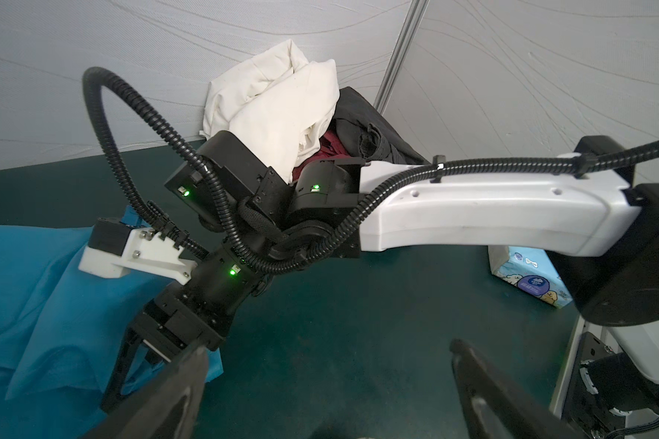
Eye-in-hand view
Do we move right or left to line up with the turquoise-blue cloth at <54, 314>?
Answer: The turquoise-blue cloth at <54, 314>? left.
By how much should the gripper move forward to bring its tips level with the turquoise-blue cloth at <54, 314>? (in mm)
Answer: 94 millimeters in the pointing direction.
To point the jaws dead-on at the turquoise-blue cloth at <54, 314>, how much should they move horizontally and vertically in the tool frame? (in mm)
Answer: It's 229 millimeters left and 75 millimeters down in the gripper's frame.
